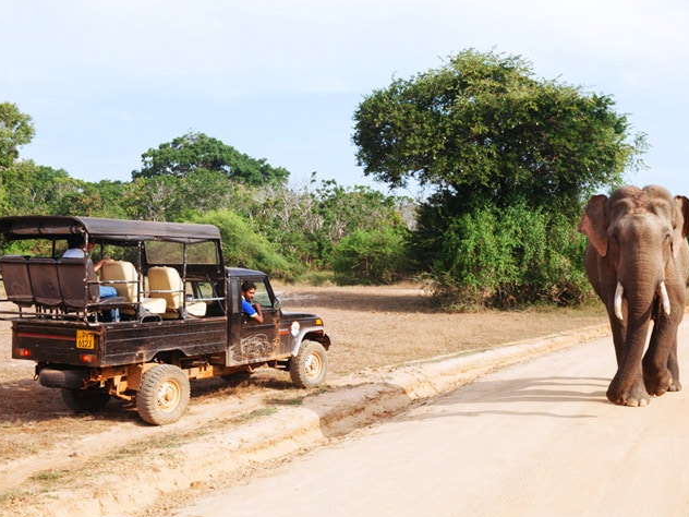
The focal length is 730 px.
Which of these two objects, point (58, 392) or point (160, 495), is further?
point (58, 392)

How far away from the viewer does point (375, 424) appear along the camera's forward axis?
30.5 feet

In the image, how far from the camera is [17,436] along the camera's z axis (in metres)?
8.72

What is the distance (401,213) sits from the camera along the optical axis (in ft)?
209

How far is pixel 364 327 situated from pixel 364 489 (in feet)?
52.3

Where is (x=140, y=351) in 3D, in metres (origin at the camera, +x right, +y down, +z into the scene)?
(-2.53, 1.16, 9.13)

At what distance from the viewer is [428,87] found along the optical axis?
28682 millimetres

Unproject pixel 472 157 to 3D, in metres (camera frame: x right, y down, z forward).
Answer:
(4.55, -3.58, 25.80)

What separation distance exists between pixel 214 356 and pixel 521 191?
2012 cm

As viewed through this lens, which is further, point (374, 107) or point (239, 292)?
point (374, 107)

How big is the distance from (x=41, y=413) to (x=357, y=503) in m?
6.05

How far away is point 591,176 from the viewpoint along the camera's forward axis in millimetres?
27086

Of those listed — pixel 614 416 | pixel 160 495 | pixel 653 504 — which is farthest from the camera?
pixel 614 416

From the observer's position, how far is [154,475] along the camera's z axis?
280 inches

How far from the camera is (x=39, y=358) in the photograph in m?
9.15

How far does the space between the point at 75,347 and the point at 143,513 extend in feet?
9.92

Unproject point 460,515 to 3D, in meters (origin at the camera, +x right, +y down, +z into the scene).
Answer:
(0.86, 1.91, 5.38)

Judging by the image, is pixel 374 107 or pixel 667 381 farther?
pixel 374 107

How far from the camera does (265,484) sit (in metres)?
6.64

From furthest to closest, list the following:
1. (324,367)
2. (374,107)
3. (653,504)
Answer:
(374,107) > (324,367) > (653,504)

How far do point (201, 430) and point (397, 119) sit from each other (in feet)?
67.7

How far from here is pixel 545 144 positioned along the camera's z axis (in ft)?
87.4

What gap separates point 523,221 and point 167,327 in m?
20.1
